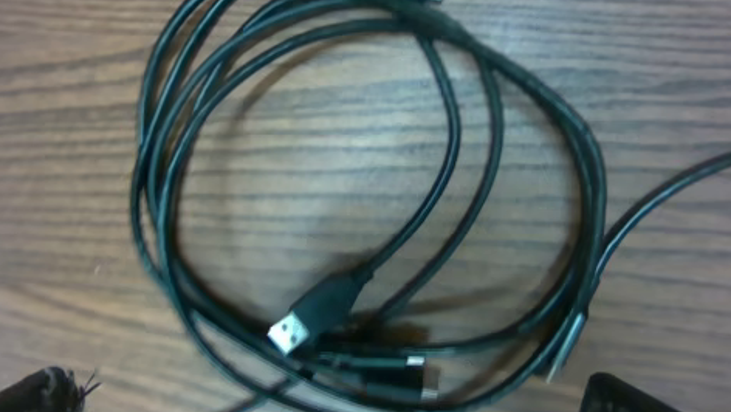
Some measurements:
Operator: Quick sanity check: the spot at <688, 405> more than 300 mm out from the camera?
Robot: nope
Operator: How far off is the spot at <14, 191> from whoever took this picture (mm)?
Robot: 232 mm
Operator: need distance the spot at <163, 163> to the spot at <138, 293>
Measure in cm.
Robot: 6.2 cm
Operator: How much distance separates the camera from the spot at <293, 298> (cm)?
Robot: 21.5 cm
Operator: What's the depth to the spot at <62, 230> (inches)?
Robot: 9.0 in
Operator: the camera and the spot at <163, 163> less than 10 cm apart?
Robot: nope
